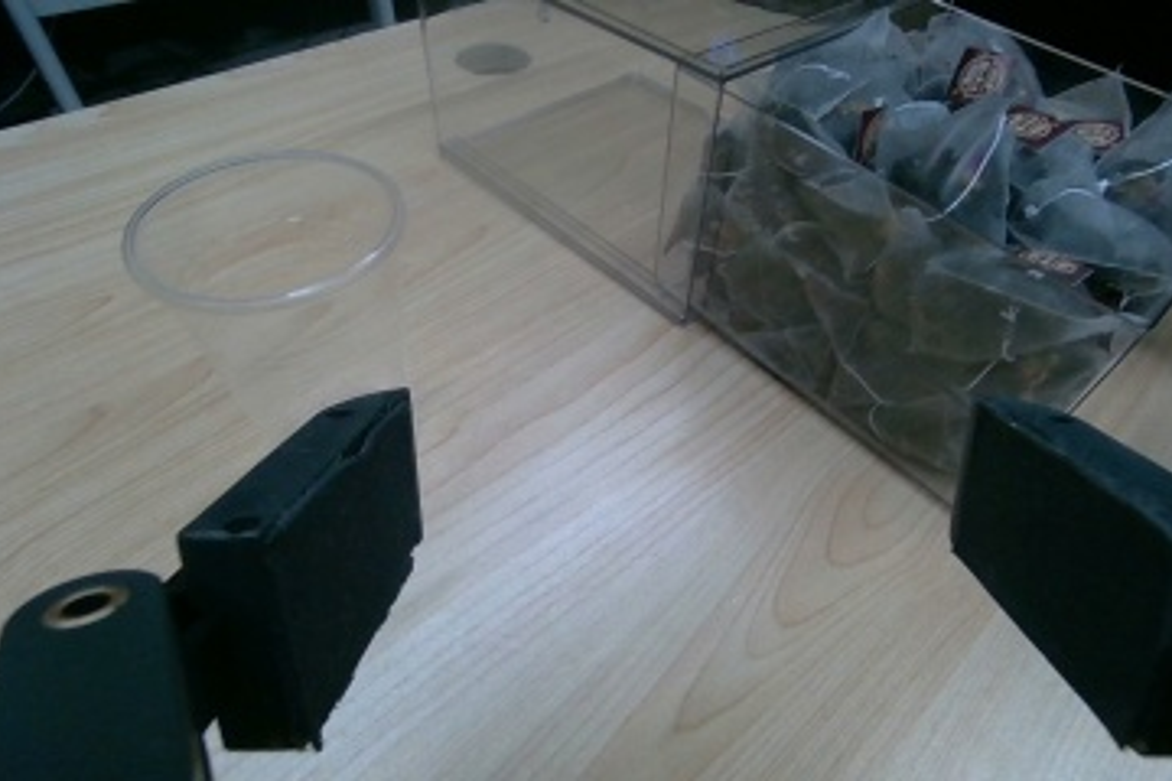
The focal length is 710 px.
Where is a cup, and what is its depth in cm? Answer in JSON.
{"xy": [262, 239], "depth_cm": 22.1}
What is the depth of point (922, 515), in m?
0.247
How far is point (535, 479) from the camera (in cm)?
24.8
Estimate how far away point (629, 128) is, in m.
0.268
